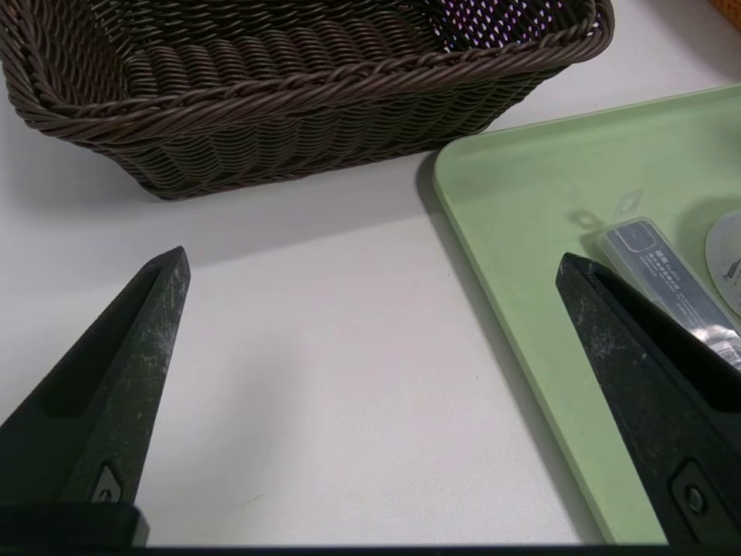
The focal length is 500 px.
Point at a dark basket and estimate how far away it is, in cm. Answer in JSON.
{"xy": [231, 93], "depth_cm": 21.7}
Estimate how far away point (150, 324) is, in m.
0.096
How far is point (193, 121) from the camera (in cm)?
21.0
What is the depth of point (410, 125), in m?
0.293
